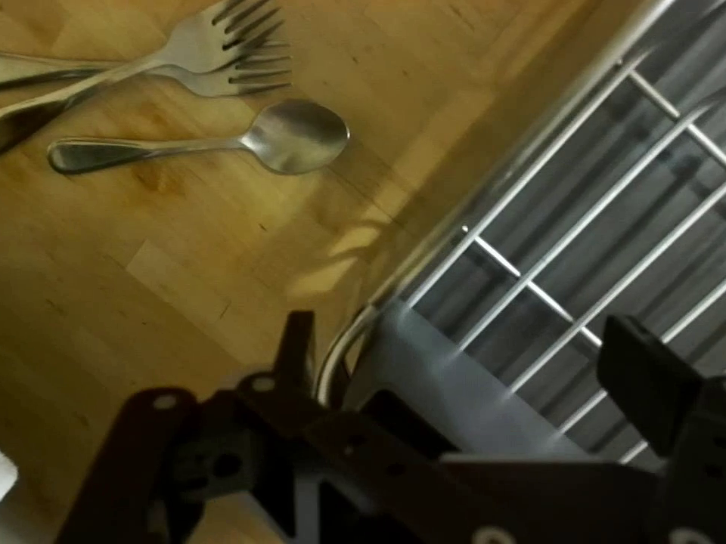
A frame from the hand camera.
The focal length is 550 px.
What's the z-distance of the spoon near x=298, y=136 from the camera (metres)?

roughly 0.267 metres

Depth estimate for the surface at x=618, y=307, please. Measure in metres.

roughly 0.252 metres

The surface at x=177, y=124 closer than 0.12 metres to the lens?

no

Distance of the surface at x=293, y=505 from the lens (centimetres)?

roughly 10.1 centimetres

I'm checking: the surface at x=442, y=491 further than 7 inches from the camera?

no

